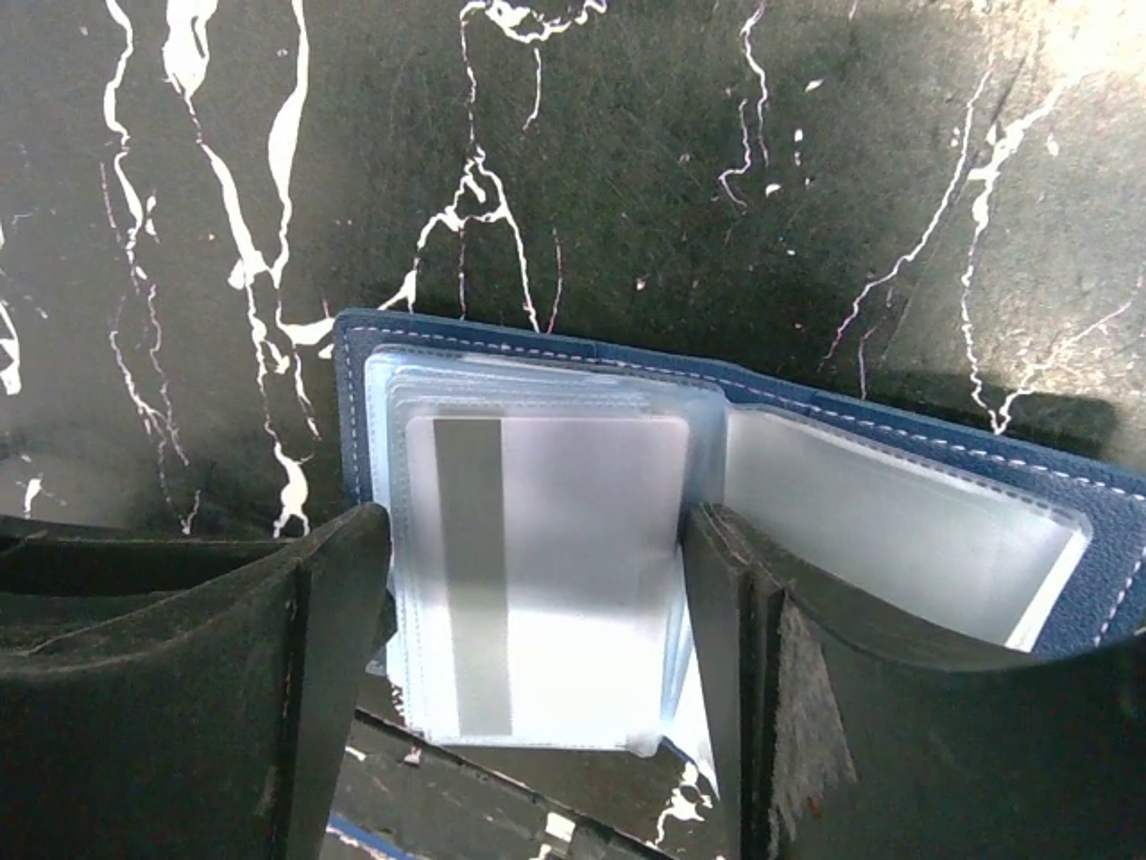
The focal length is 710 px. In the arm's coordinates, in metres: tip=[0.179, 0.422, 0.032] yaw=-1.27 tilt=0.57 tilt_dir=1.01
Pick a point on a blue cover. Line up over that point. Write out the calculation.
Blue cover: at (1100, 608)
Spot straight below the gripper: (536, 516)
Error right in the picture ≈ 0.107 m
Error up in the picture ≈ -0.003 m
Picture right, in the arm's axes = (cos(yaw), sin(yaw)) = (cos(-1.27), sin(-1.27)) = (0.296, -0.955)
Picture up, in the arm's axes = (-sin(yaw), cos(yaw)) = (0.955, 0.296)
Move = error right · picture right + error up · picture up = 0.107 · (0.296, -0.955) + (-0.003) · (0.955, 0.296) = (0.029, -0.103) m
Target = tip + move = (0.179, 0.422) + (0.029, -0.103) = (0.208, 0.319) m
Distance to move = √(0.029² + (-0.103)²) = 0.107 m
Lined up already (within 0.02 m)? 0.107 ≥ 0.02, so no
